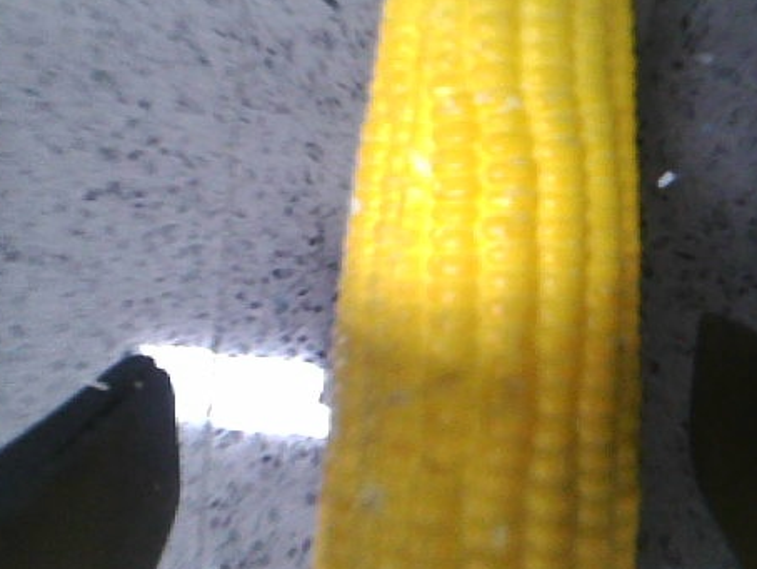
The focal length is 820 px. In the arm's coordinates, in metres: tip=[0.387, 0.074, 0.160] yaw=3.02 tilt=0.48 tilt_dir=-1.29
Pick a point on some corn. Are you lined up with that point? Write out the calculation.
Corn: pixel (486, 252)
Going straight down, the gripper lands at: (444, 410)
Error right in the image ≈ 0.006 m
Error up in the image ≈ 0.022 m
Image right, in the arm's axes = (cos(yaw), sin(yaw)) = (cos(3.02), sin(3.02)) = (-0.993, 0.121)
Image up, in the arm's axes = (-sin(yaw), cos(yaw)) = (-0.121, -0.993)
Move = error right × image right + error up × image up = 0.006 × (-0.993, 0.121) + 0.022 × (-0.121, -0.993) = (-0.009, -0.021) m
Goal = tip + move = (0.387, 0.074) + (-0.009, -0.021) = (0.378, 0.053) m
Length of the move = √((-0.009)² + (-0.021)²) = 0.023 m
Lined up (within 0.02 m)? 0.023 ≥ 0.02, so no
